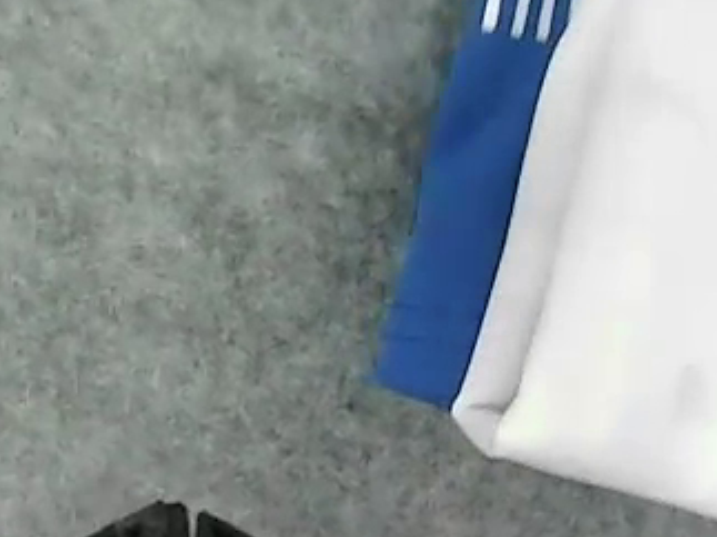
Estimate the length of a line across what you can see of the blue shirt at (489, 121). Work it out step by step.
True size ≈ 1.9 cm
Endpoints: (441, 108), (529, 132)
Size in the image = √((529 - 441)² + (132 - 108)²) = 91 px
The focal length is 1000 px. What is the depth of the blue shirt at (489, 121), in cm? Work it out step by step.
Distance from the camera = focal length · true size / size in the image = 1000 · 1.9 / 91 = 20.9 cm
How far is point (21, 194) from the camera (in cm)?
22.7
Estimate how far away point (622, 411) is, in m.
0.188
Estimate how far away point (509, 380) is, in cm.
19.6
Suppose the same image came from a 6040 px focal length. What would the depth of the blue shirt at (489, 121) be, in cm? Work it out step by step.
Distance from the camera = focal length · true size / size in the image = 6040 · 1.9 / 91 = 126.1 cm
